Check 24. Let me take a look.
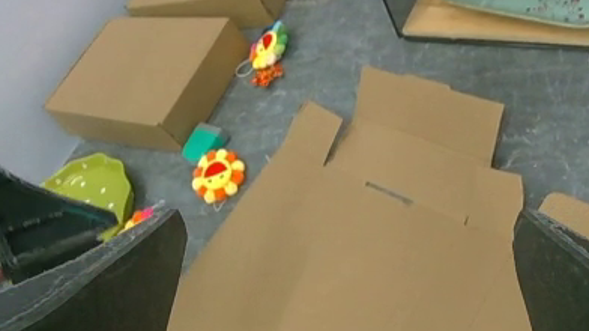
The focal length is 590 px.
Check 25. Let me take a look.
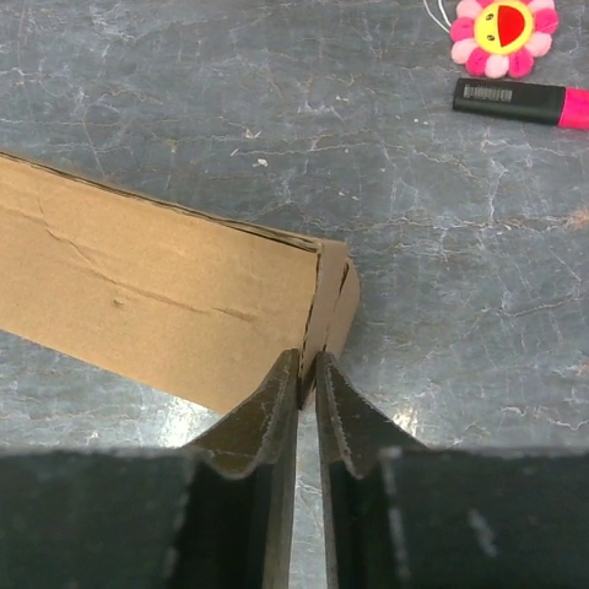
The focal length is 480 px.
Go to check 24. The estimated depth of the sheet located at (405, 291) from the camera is 54 cm.
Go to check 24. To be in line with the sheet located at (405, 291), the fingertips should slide 5 cm to the right.
